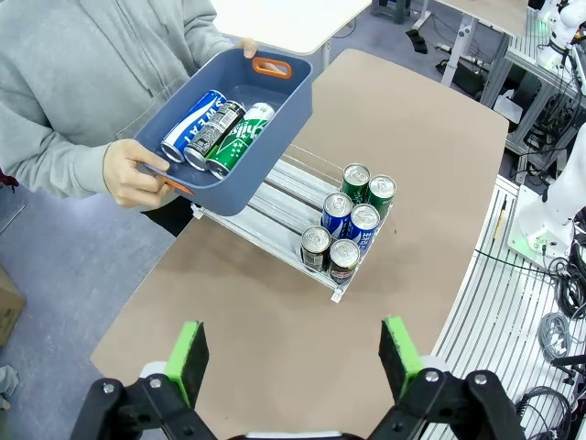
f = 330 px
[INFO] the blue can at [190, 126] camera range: 50.5cm
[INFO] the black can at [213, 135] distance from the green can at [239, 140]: 4.2cm
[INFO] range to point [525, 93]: 170.2cm
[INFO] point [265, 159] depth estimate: 48.5cm
